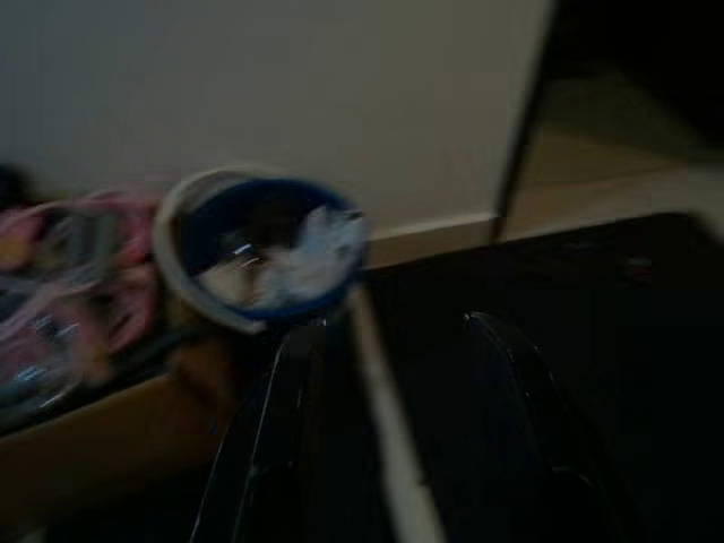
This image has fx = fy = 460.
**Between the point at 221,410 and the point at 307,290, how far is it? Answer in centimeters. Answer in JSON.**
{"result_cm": 23.2}

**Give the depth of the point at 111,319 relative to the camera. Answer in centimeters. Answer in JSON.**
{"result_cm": 62.3}

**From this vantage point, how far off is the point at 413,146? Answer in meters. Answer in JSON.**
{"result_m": 0.860}

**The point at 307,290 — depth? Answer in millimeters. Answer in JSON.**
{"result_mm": 702}

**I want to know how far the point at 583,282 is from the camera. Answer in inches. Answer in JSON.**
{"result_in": 39.9}

